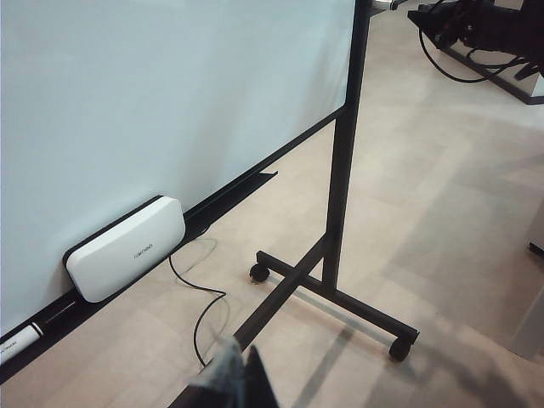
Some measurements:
Query: Let me check the distance from the spot at (76, 337) to the spot at (195, 369). Use cm. A rough figure will do.
Result: About 38 centimetres apart.
Query: Quick check: how far is the spot at (30, 352) from the spot at (491, 181)? Use cm. A rough figure will do.
Result: Roughly 179 centimetres.
Query: Which is the closer of the two, the spot at (491, 181) or the spot at (30, 352)?
Result: The spot at (30, 352) is nearer.
Query: How far would I have to move to get from the spot at (139, 370) to the spot at (463, 35) in a straight line? Use cm. A rough figure will do.
Result: About 107 centimetres.
Query: Who's farther from the camera here, the spot at (435, 189) or the spot at (76, 337)?
Result: The farther one is the spot at (435, 189).
